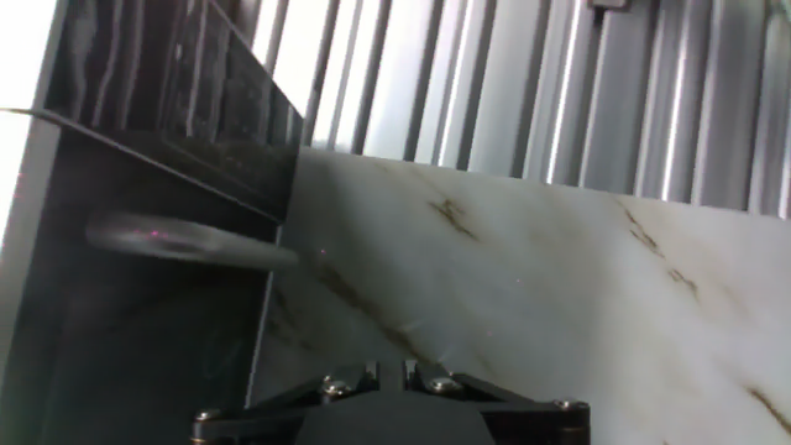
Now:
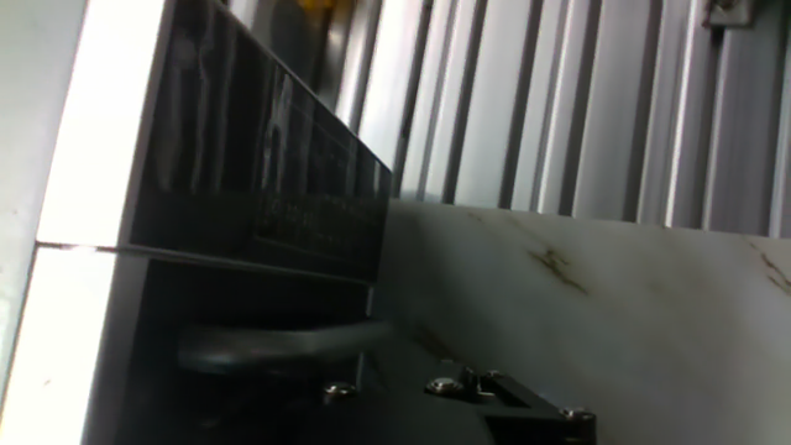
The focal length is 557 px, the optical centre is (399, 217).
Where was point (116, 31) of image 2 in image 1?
out of view
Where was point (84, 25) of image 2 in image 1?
out of view
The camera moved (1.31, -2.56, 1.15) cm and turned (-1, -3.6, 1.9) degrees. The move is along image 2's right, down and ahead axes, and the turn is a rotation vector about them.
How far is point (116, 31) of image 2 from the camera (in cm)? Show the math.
In image 1: out of view, so can't triangulate
Depth by eye ≈ 14.8 cm
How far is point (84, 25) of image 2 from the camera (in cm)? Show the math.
In image 1: out of view, so can't triangulate
Depth by eye ≈ 15.1 cm
